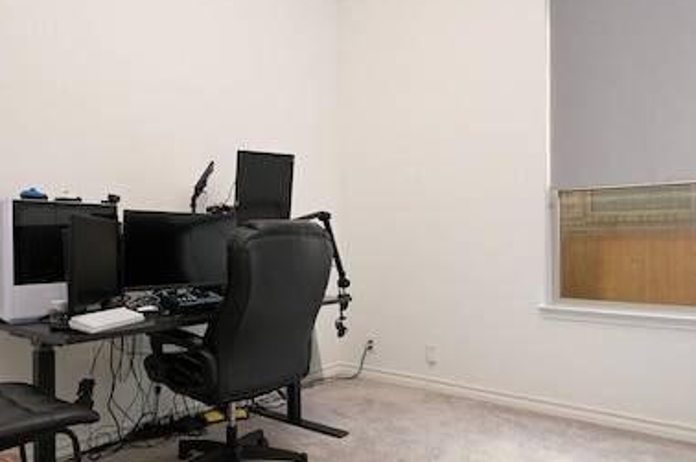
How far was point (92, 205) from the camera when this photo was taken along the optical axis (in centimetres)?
261

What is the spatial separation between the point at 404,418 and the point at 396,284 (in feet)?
3.82

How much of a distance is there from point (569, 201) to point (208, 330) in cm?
243

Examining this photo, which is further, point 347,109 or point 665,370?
point 347,109

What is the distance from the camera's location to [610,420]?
125 inches

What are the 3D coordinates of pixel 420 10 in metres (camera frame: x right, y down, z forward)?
(0.54, -1.66, 4.07)

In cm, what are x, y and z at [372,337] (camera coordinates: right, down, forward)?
(19, 86, 432)

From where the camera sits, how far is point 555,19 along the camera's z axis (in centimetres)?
346

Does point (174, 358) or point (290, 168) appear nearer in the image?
point (174, 358)

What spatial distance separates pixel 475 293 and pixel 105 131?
2.57 metres

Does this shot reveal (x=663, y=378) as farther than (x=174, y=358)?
Yes

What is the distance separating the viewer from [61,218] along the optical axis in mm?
2507

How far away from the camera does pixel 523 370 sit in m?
3.53

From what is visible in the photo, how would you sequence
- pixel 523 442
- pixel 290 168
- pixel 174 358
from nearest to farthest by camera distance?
pixel 174 358 → pixel 523 442 → pixel 290 168

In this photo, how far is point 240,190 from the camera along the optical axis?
3.31 metres

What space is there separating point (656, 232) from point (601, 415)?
1121 mm

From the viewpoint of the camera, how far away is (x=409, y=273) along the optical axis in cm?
413

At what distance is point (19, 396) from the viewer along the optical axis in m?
1.63

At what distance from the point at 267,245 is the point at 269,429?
146 cm

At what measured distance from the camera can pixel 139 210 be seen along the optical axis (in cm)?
284

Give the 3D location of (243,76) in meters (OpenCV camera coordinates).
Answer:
(-0.73, -1.08, 3.78)

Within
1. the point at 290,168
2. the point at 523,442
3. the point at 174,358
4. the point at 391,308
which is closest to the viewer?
the point at 174,358

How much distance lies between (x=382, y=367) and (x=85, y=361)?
2220 millimetres
